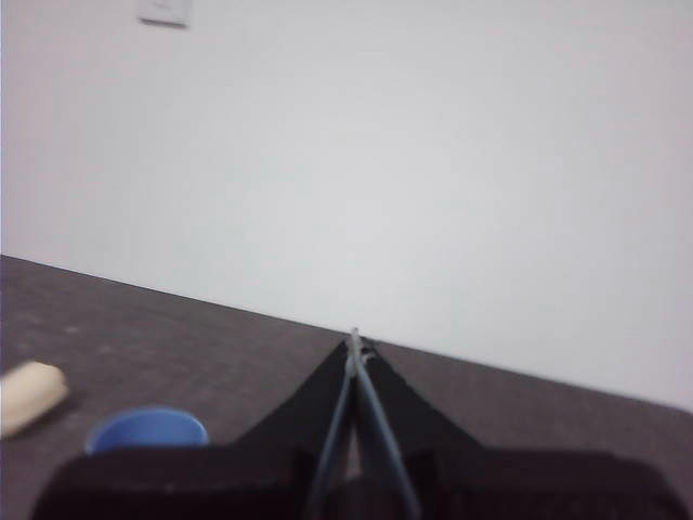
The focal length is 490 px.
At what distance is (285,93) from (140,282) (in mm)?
434

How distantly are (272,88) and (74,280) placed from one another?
501 mm

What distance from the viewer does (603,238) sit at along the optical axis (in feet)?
2.373

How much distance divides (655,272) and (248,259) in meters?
0.637

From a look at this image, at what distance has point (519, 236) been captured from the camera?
2.443 feet

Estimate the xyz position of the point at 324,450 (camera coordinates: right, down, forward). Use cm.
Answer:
(-0.5, 3.3, 8.3)

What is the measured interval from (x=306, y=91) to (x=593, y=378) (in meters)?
0.638

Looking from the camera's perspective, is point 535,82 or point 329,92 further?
point 329,92

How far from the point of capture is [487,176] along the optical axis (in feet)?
2.400

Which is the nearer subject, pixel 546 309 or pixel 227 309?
pixel 546 309

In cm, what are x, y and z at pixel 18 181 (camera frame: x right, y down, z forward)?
(-60.4, -13.9, 88.1)

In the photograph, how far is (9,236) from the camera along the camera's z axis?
918 millimetres

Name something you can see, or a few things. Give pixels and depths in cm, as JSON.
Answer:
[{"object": "white wall", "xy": [433, 163], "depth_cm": 74.2}]

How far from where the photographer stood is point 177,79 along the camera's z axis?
78.0 centimetres

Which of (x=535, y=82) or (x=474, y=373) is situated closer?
(x=535, y=82)

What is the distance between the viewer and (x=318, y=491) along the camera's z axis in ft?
0.263

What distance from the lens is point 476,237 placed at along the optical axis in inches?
29.81

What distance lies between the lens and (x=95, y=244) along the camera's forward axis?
88.8 centimetres
